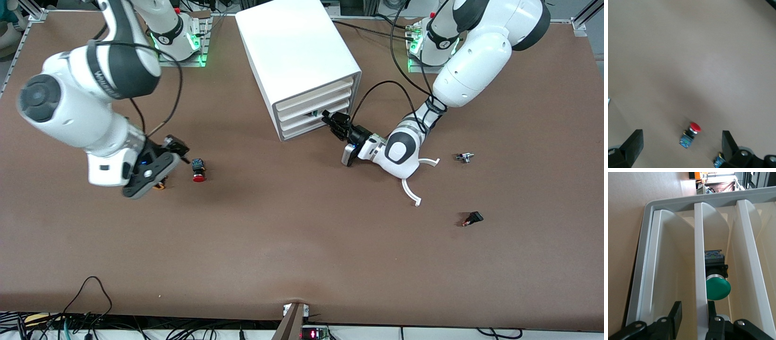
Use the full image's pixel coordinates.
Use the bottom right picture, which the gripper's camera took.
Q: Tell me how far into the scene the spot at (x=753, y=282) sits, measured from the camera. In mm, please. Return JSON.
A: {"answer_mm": 151}
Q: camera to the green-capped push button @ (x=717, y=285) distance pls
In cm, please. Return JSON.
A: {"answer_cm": 16.7}
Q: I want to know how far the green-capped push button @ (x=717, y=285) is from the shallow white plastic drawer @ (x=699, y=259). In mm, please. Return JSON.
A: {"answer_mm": 39}
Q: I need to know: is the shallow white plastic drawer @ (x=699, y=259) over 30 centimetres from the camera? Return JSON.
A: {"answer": false}
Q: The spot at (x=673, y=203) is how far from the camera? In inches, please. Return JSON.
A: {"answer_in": 8.7}
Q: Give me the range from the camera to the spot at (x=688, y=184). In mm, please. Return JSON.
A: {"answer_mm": 740}
